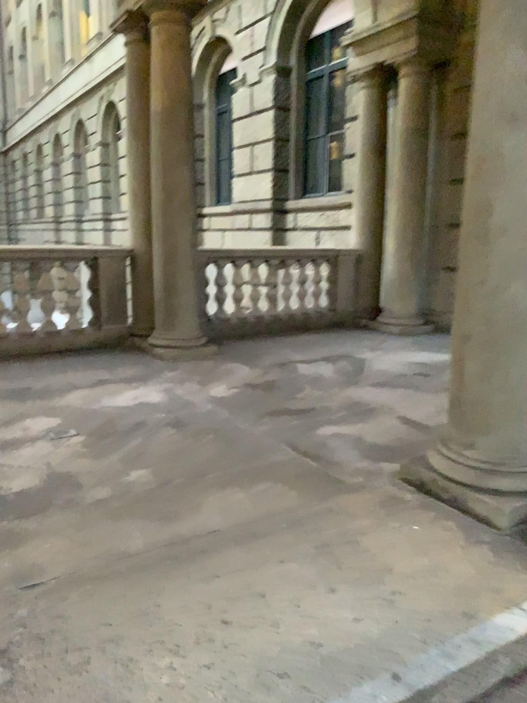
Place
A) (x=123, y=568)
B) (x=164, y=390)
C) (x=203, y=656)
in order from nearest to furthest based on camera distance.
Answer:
(x=203, y=656) → (x=123, y=568) → (x=164, y=390)

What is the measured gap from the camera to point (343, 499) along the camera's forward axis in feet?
8.23

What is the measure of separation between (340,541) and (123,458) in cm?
124

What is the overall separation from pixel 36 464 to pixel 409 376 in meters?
2.87

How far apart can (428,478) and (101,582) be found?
4.95 ft

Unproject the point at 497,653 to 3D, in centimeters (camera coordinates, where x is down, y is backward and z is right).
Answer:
(88, -165, 66)

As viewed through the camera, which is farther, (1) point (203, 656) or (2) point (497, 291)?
(2) point (497, 291)

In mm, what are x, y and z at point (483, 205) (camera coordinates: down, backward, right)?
(-546, -2311, 875)

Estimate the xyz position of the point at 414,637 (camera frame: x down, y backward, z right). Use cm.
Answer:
(84, -167, 44)

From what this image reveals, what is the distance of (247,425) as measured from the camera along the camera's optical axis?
11.3 feet

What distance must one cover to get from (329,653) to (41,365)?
12.7ft

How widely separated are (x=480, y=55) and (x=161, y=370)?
3.28 metres

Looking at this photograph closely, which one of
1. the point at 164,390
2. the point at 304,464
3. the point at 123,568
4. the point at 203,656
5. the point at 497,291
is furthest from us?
the point at 164,390

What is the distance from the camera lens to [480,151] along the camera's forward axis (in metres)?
2.30

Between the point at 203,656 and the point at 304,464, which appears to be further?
the point at 304,464

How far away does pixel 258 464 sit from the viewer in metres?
2.88

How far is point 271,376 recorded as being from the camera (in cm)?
455

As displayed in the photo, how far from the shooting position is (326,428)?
3406 millimetres

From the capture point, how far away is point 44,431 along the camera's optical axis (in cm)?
328

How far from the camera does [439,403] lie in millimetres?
3912

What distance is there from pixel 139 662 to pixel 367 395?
2769mm

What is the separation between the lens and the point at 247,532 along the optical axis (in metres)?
2.22
